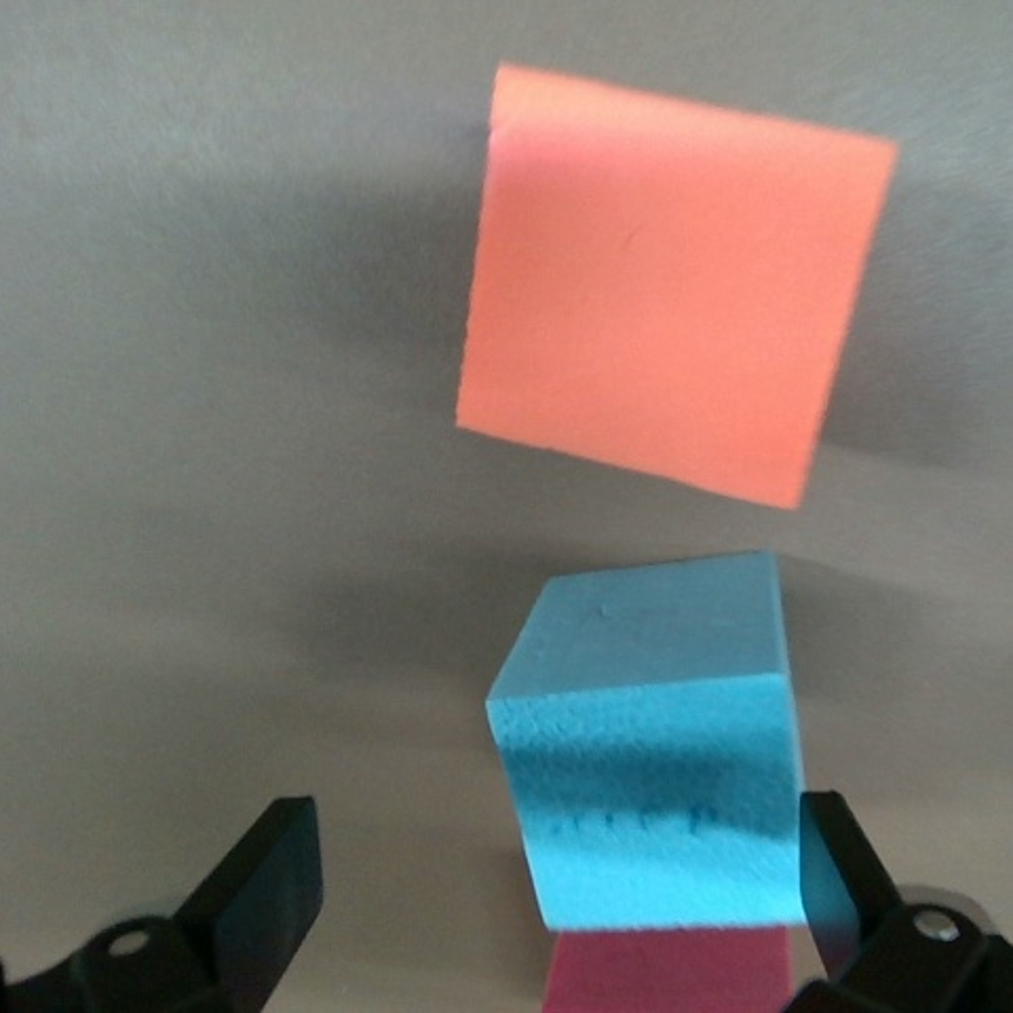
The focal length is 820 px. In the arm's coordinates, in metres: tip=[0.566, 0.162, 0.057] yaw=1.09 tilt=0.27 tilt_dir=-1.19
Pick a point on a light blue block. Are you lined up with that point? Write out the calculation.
Light blue block: pixel (655, 741)
Spot straight below the gripper: (561, 807)
Gap right in the image ≈ 0.020 m
Gap up in the image ≈ 0.020 m
Image right, in the arm's axes = (cos(yaw), sin(yaw)) = (cos(1.09), sin(1.09)) = (0.462, 0.887)
Image up, in the arm's axes = (-sin(yaw), cos(yaw)) = (-0.887, 0.462)
Move = gap right × image right + gap up × image up = 0.020 × (0.462, 0.887) + 0.020 × (-0.887, 0.462) = (-0.009, 0.027) m
New position = tip + move = (0.566, 0.162) + (-0.009, 0.027) = (0.557, 0.189) m
Length of the move = √((-0.009)² + 0.027²) = 0.028 m
Lined up (within 0.02 m)? 0.028 ≥ 0.02, so no
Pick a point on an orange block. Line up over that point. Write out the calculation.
Orange block: pixel (663, 307)
Spot straight below the gripper: (561, 807)
Gap right in the image ≈ 0.020 m
Gap up in the image ≈ 0.097 m
Image right, in the arm's axes = (cos(yaw), sin(yaw)) = (cos(1.09), sin(1.09)) = (0.462, 0.887)
Image up, in the arm's axes = (-sin(yaw), cos(yaw)) = (-0.887, 0.462)
Move = gap right × image right + gap up × image up = 0.020 × (0.462, 0.887) + 0.097 × (-0.887, 0.462) = (-0.077, 0.063) m
New position = tip + move = (0.566, 0.162) + (-0.077, 0.063) = (0.489, 0.225) m
Length of the move = √((-0.077)² + 0.063²) = 0.099 m
Already lined up (within 0.02 m)? 0.099 ≥ 0.02, so no
